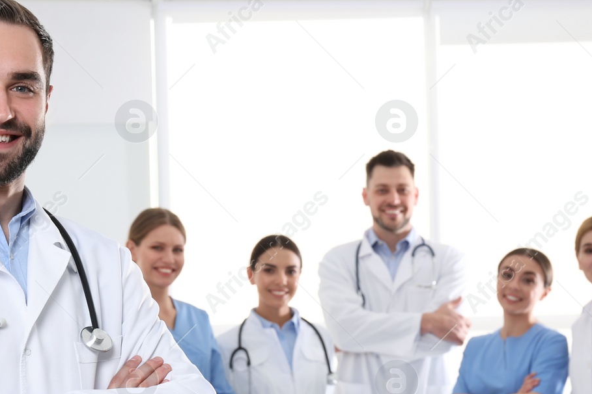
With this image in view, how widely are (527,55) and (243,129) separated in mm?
1457

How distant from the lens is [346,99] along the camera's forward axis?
166 inches

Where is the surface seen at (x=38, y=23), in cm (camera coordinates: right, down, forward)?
(-42, -28, 143)

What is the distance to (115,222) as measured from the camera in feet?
13.1

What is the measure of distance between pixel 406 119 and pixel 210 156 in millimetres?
959

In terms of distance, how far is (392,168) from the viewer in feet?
10.1

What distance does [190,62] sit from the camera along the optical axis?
4171 mm

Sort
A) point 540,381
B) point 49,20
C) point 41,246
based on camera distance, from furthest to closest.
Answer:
point 49,20
point 540,381
point 41,246

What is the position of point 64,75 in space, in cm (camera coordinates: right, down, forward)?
(-107, -57, 404)

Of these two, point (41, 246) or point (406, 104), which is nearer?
point (41, 246)

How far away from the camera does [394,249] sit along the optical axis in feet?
10.4

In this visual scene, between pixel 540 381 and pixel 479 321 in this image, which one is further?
pixel 479 321

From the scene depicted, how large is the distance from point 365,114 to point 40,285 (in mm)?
3077

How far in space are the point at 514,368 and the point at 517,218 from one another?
160 cm

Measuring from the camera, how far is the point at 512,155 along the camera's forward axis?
4325 millimetres

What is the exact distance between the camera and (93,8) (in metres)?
4.09

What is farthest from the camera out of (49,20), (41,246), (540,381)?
(49,20)

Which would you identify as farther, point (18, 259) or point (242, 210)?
point (242, 210)

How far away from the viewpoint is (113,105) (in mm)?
4048

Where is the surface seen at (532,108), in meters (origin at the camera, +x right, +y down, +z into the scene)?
(1.16, -0.44, 4.36)

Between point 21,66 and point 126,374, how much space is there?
50 centimetres

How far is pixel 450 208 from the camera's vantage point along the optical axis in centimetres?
425

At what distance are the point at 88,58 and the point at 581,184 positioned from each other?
2464 mm
